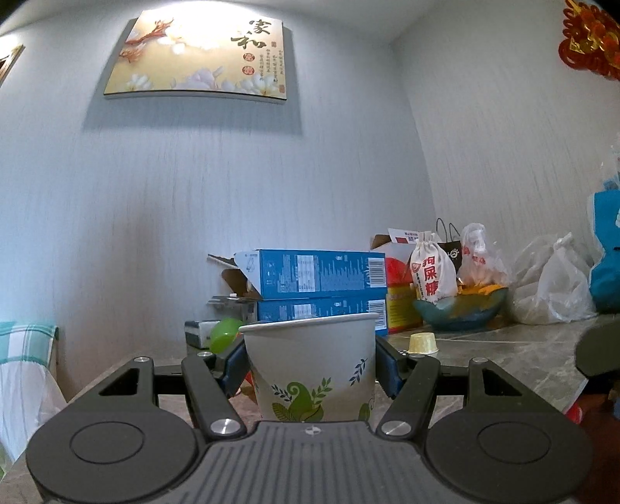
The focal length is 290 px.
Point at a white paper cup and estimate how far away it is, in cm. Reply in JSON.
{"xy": [312, 368], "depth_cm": 10.9}
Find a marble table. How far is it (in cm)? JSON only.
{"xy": [543, 361], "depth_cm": 23.3}
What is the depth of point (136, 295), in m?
0.69
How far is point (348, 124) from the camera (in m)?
1.05
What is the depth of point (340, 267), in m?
0.64
